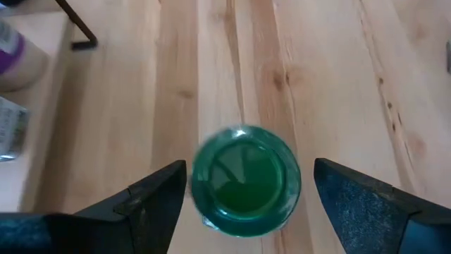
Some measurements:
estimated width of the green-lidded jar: 4.4cm
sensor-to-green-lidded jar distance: 9.1cm
